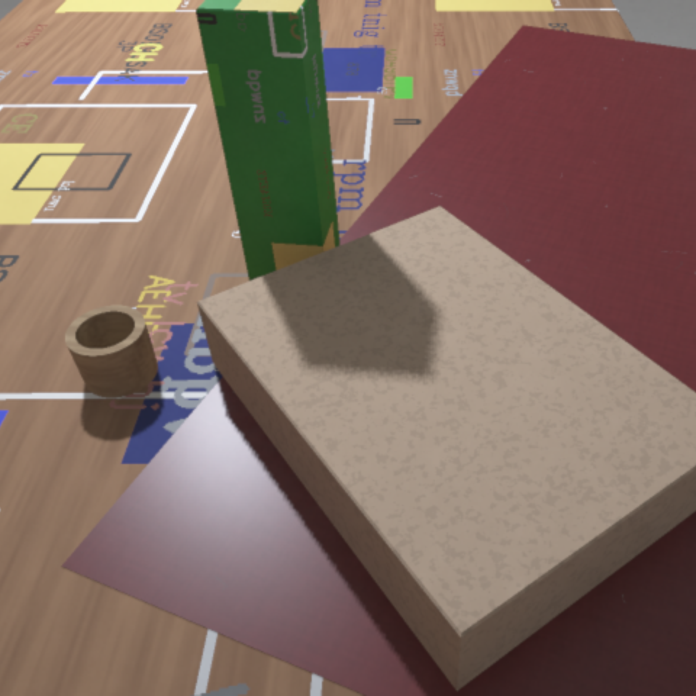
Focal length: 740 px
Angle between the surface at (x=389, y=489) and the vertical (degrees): 90
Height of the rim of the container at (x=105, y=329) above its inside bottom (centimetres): 2.0
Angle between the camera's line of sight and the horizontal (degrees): 43
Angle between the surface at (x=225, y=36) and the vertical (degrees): 0
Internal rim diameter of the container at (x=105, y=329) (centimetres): 2.5
